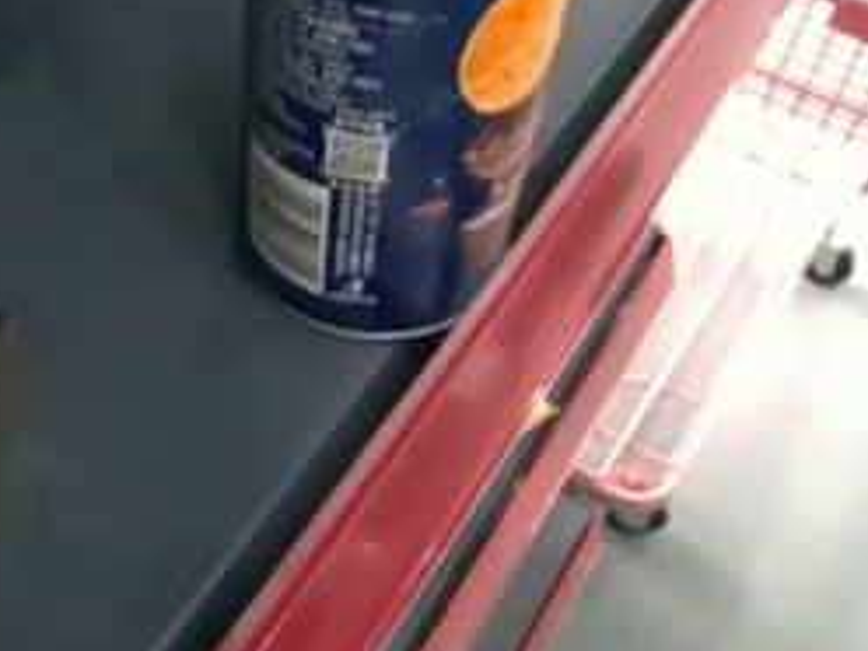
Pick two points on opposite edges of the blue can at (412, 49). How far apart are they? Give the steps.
Real size ≈ 6.1 cm
Edge pixels: (246, 49), (554, 49)
Size in pixels = 554 - 246 = 308 px
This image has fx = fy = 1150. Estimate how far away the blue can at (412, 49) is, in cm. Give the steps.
Distance = focal length × real size / size in pixels = 1150 × 6.1 / 308 = 22.8 cm
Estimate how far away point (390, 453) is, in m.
0.250
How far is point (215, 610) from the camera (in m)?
0.226
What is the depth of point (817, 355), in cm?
154.3
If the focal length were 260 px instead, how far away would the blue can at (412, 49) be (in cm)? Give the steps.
Distance = focal length × real size / size in pixels = 260 × 6.1 / 308 = 5.1 cm
